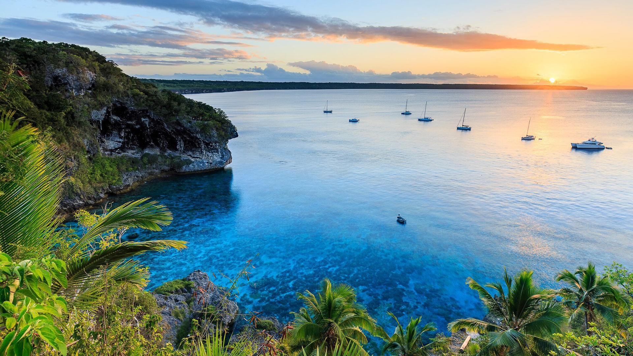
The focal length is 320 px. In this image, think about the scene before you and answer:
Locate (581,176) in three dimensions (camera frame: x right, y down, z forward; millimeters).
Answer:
(49329, -338, 59969)

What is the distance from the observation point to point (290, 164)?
67312mm

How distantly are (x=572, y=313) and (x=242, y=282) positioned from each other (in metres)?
22.7

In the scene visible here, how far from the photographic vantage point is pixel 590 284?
16.9 meters

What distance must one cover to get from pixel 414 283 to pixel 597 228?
28.3 meters

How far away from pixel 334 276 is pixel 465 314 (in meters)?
10.7

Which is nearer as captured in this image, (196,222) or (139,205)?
(139,205)

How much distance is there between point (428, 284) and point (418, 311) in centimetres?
418

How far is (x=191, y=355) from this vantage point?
22.9 feet

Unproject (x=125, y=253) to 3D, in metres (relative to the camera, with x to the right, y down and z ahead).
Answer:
(-3.40, 1.34, 5.71)

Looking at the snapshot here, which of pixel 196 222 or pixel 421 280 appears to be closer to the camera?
pixel 421 280

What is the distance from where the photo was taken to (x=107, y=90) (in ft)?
162

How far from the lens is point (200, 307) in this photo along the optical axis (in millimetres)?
20688

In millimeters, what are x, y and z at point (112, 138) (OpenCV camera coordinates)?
(-31837, -6100, 50219)

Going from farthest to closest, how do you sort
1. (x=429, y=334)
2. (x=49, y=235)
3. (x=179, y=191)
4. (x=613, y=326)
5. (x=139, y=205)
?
(x=179, y=191)
(x=429, y=334)
(x=613, y=326)
(x=139, y=205)
(x=49, y=235)

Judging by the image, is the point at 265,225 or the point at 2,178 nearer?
the point at 2,178

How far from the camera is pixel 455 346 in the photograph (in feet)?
68.6

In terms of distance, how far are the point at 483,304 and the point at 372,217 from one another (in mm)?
17594

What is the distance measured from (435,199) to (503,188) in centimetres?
1403

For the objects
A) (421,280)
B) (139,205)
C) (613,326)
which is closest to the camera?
(139,205)

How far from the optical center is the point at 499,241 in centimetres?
3544

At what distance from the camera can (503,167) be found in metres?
64.8

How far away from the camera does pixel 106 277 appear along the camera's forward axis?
5.80 meters
